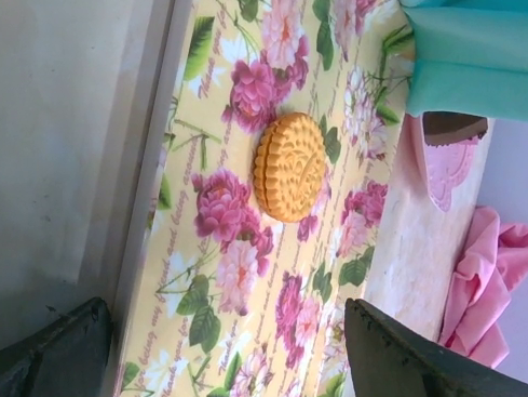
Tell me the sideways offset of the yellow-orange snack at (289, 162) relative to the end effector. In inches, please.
Approximately 1.1 inches right.
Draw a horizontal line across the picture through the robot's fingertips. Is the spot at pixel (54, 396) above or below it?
In the picture, the spot at pixel (54, 396) is below the robot's fingertips.
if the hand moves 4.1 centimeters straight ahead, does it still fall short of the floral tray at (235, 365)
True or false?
false
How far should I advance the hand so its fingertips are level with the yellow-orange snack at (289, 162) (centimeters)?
Roughly 7.5 centimeters.
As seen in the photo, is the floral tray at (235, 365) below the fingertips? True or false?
True.
